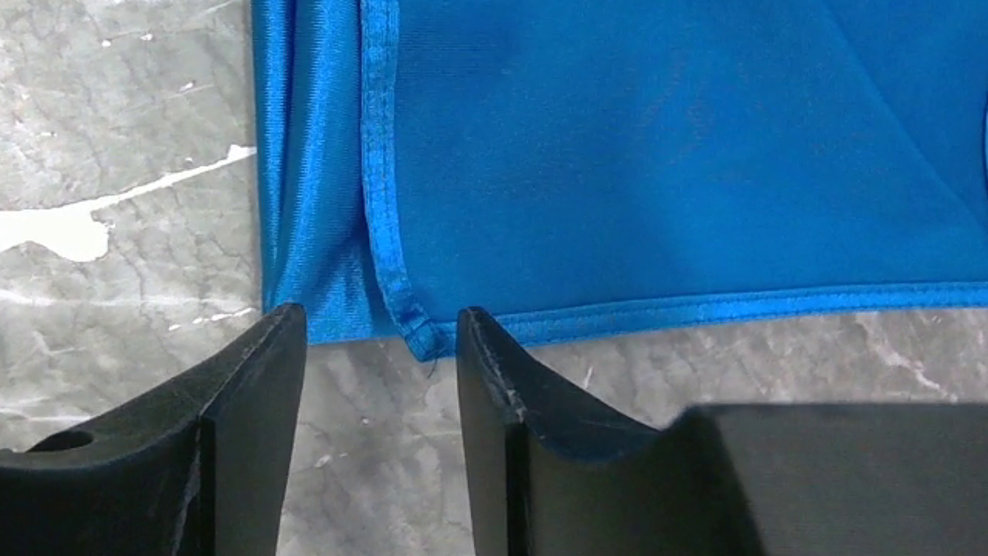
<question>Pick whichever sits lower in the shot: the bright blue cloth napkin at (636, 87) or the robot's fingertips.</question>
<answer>In the shot, the robot's fingertips appear lower than the bright blue cloth napkin at (636, 87).</answer>
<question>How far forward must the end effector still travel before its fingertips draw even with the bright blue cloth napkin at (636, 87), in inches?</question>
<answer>It's 2.7 in.</answer>
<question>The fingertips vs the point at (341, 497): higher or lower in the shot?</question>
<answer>In the shot, the fingertips appear higher than the point at (341, 497).</answer>
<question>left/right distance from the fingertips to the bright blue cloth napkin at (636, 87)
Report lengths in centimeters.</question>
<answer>Just about 6.8 cm to the right.</answer>
